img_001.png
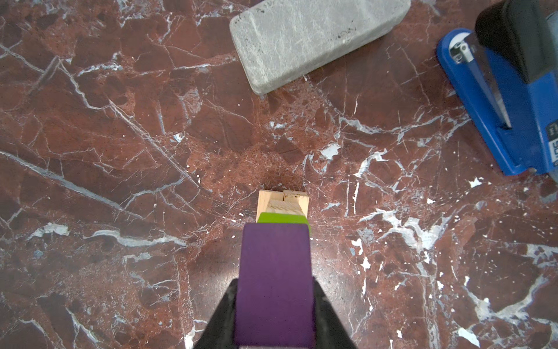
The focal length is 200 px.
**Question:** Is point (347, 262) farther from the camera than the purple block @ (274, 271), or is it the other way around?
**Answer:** point (347, 262)

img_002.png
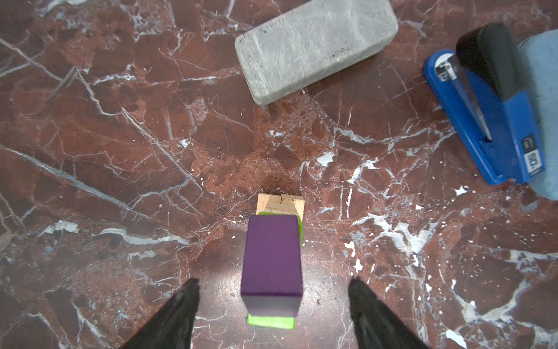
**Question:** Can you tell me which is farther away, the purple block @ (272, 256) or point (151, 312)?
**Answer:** point (151, 312)

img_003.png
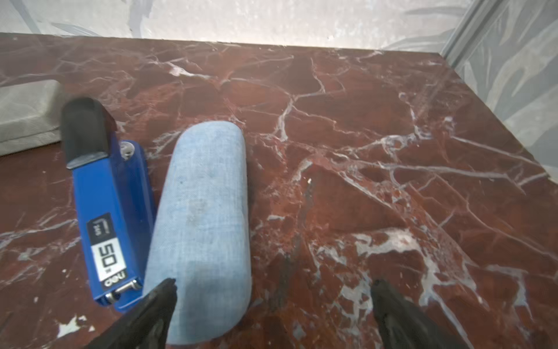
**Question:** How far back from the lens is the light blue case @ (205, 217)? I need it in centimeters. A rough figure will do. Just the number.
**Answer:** 13

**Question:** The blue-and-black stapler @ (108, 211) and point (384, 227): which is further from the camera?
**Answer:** point (384, 227)

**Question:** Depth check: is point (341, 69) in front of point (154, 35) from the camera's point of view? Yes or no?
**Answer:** yes

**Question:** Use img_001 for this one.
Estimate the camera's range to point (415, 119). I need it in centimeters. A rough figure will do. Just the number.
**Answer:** 21

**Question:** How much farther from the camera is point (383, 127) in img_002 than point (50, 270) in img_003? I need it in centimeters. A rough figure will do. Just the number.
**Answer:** 9

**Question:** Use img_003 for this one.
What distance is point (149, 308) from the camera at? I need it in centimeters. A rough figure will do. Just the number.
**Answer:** 7

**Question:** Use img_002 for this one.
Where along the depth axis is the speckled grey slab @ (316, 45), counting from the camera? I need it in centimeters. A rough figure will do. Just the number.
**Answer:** 20

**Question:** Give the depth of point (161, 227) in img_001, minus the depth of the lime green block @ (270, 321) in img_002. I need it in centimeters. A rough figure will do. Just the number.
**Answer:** 11

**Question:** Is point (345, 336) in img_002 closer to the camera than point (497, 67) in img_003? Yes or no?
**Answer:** yes

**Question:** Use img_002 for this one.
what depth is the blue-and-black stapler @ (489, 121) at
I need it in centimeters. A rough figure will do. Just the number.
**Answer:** 19

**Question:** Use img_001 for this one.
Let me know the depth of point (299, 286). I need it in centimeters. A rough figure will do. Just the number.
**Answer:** 8

